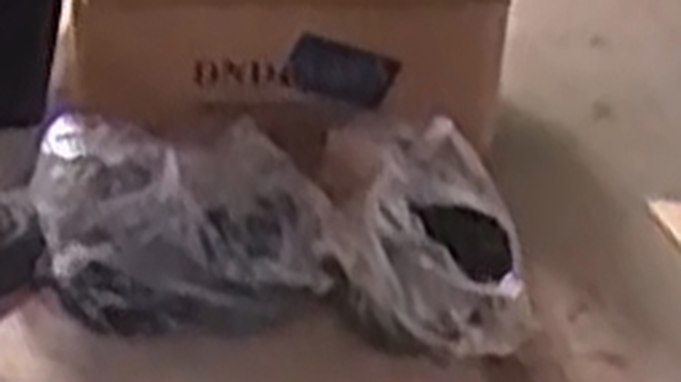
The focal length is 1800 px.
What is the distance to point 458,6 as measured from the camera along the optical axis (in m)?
1.32

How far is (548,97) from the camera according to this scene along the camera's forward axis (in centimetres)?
144.4

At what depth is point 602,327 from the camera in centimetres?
122.7

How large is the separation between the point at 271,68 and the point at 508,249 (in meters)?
0.23

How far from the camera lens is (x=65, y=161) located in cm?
121.9

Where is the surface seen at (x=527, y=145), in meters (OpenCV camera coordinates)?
(0.140, -0.034, 1.380)

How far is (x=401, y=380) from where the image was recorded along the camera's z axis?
116.9 cm

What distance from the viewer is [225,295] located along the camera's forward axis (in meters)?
1.17

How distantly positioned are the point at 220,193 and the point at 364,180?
0.10 meters

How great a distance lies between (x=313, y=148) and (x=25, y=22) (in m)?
0.33

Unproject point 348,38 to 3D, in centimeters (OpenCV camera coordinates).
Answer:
(0.6, -11.1, 132.8)

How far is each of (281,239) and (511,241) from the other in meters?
0.16

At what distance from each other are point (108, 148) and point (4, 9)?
23.3cm

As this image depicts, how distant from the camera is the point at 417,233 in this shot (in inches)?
46.57

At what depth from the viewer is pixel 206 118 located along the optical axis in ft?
4.27

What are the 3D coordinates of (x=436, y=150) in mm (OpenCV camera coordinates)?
(65, -27, 1246)

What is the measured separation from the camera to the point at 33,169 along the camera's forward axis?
1.20 meters

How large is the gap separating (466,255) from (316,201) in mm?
107
